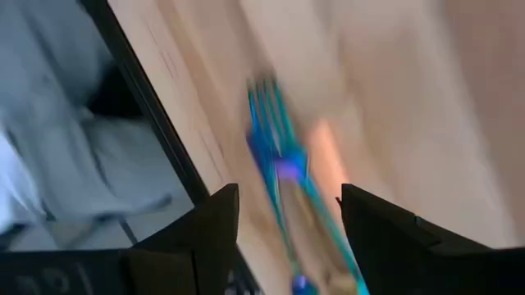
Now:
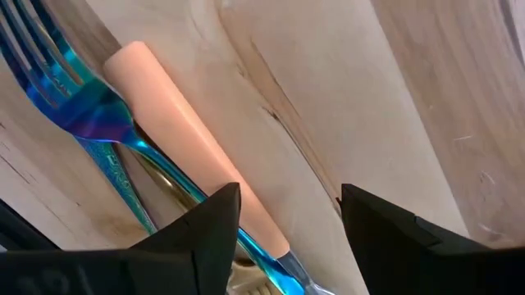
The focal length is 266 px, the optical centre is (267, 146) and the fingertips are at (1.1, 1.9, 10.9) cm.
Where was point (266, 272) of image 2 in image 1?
[355, 279]
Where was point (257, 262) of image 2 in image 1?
[349, 269]
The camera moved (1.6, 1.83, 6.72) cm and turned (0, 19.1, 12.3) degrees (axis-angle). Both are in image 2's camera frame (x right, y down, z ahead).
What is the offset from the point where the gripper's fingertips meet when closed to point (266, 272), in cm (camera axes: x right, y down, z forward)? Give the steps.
Same point in image 1: (355, 279)
Lens distortion: small
With the camera's turn undone = (355, 279) rotated by (0, -19.1, -12.3) degrees = (288, 259)
Disparity in x = 288 - 266 = 22 px
Pixels from centre = 288 - 267 = 21 px
Depth = (focal length * move right - pixels from centre * move ahead) / disparity = (266 * 1.6 - 21 * 6.72) / 22 = (425.6 - 141.12) / 22 = 284.48 / 22 = 12.9 cm
Right of the camera = (x - centre x) * depth / focal length = (266 - 267) * 12.9 / 266 = 0.0 cm
Down from the camera = (y - centre y) * depth / focal length = (272 - 146) * 12.9 / 266 = 6.1 cm
From the fingertips = (right, down, depth) - fingertips = (0.0, 6.1, 12.9) - (1.1, 1.9, 10.9) = (-1.1, 4.2, 2.0) cm
Between the fingers? no
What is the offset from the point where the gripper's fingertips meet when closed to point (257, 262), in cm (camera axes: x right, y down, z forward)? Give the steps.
Same point in image 1: (349, 269)
Lens distortion: small
With the camera's turn undone = (349, 269) rotated by (0, -19.1, -12.3) degrees = (281, 252)
Disparity in x = 281 - 257 = 24 px
Pixels from centre = 281 - 267 = 14 px
Depth = (focal length * move right - pixels from centre * move ahead) / disparity = (266 * 1.6 - 14 * 6.72) / 24 = (425.6 - 94.08) / 24 = 331.52 / 24 = 13.8 cm
Right of the camera = (x - centre x) * depth / focal length = (257 - 267) * 13.8 / 266 = -0.5 cm
Down from the camera = (y - centre y) * depth / focal length = (262 - 146) * 13.8 / 266 = 6.0 cm
From the fingertips = (right, down, depth) - fingertips = (-0.5, 6.0, 13.8) - (1.1, 1.9, 10.9) = (-1.6, 4.1, 2.9) cm
Between the fingers? no
